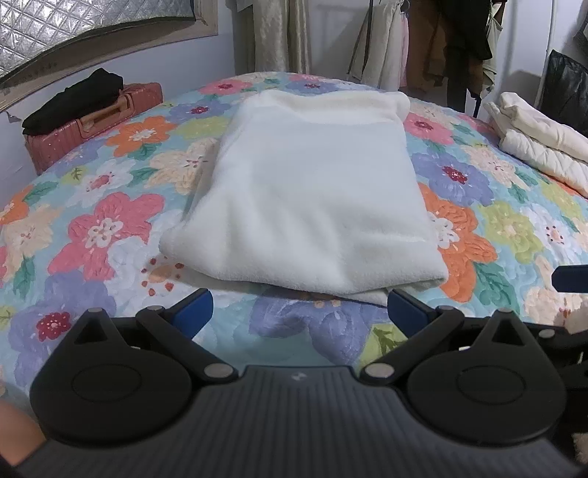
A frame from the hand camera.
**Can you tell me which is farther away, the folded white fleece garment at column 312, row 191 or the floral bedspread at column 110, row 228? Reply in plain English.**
The floral bedspread.

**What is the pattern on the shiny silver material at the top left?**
Quilted diamonds

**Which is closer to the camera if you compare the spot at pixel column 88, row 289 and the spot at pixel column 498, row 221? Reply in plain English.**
The spot at pixel column 88, row 289, by the look of it.

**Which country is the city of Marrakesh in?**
Morocco

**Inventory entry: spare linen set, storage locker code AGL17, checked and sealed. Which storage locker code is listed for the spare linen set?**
AGL17

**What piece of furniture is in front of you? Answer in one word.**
Bed

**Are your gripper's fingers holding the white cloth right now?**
No, they aren't

